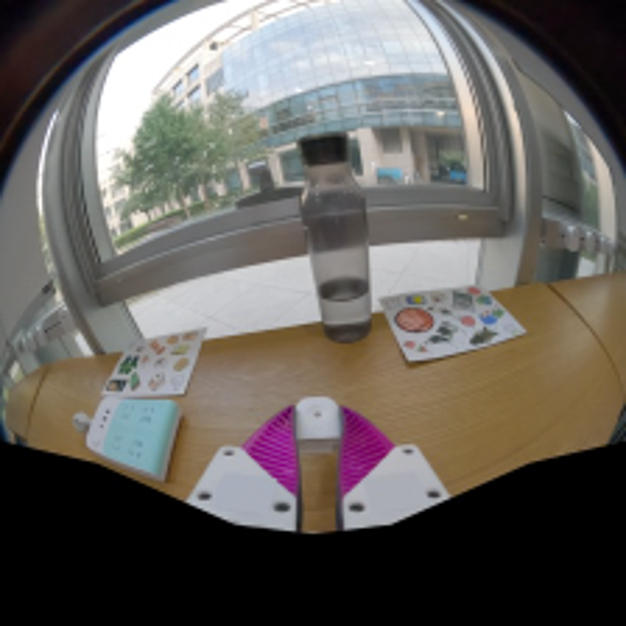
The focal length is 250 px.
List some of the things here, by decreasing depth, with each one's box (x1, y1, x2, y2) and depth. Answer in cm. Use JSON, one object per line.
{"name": "sticker sheet", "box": [103, 327, 207, 397], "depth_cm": 33.8}
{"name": "sticker sheet", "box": [380, 288, 525, 361], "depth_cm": 31.7}
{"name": "clear water bottle", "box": [299, 134, 372, 344], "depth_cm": 22.9}
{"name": "turquoise power strip", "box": [87, 397, 182, 481], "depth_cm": 19.0}

